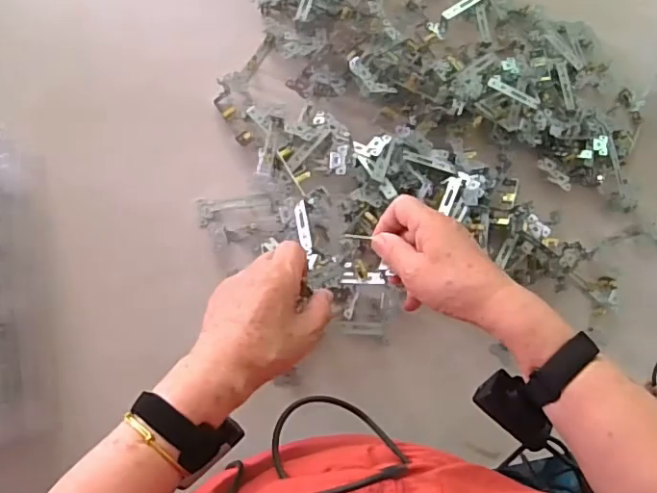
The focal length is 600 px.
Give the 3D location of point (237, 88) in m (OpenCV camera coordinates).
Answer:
(-0.113, -0.199, 0.719)

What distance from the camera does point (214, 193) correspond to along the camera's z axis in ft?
2.263

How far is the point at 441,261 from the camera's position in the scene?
1.483 ft

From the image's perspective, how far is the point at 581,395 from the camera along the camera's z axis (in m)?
0.392

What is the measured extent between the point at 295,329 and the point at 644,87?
2.232 feet

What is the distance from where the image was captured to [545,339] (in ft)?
1.329

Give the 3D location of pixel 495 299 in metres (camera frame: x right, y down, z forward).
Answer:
(0.124, 0.038, 0.430)

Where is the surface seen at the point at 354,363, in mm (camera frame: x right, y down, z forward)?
(30, 134, 674)

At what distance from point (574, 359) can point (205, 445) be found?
28.2 cm

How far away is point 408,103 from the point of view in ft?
2.397

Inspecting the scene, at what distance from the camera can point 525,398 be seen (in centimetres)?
42.6

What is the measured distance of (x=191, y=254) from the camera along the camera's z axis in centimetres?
67.6

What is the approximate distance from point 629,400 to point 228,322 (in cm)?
29.5

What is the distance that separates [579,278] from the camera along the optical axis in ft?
2.429

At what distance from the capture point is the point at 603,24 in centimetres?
80.0
